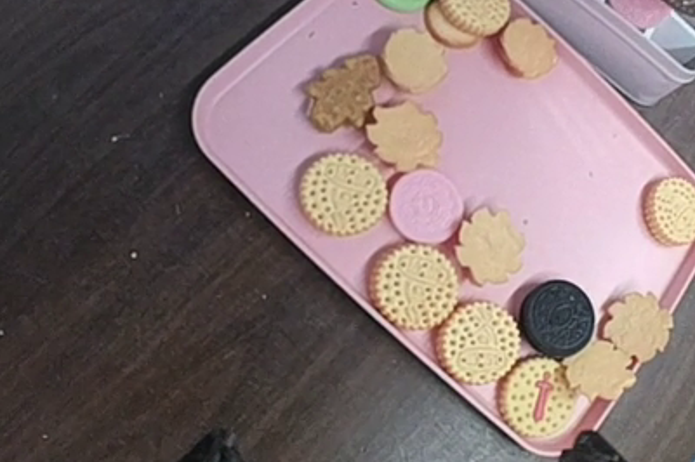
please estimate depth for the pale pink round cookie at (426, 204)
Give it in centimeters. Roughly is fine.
Somewhere near 33 centimeters.
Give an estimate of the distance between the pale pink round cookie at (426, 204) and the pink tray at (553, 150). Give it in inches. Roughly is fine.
About 4 inches.
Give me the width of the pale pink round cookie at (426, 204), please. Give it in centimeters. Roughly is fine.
roughly 4 centimeters
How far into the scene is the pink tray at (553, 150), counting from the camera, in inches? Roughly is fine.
Its depth is about 14 inches.
